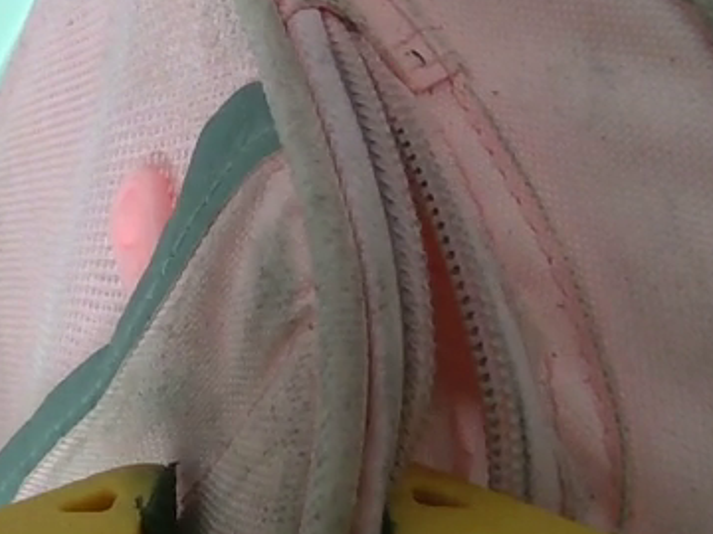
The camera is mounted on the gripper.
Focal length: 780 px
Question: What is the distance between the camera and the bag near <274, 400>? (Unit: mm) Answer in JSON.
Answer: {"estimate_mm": 77}

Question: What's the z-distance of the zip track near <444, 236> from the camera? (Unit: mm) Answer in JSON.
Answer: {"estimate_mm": 83}

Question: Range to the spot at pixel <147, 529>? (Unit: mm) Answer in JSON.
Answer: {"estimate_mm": 76}

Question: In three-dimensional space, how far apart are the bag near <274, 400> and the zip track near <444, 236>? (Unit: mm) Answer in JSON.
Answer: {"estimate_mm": 24}

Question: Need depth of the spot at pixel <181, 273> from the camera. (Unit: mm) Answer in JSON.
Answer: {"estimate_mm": 90}

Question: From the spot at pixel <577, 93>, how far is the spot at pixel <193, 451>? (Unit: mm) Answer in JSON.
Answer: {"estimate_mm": 61}

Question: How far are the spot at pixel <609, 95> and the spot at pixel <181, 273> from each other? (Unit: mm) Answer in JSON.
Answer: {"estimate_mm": 54}

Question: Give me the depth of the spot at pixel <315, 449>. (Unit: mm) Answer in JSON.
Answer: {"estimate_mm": 71}

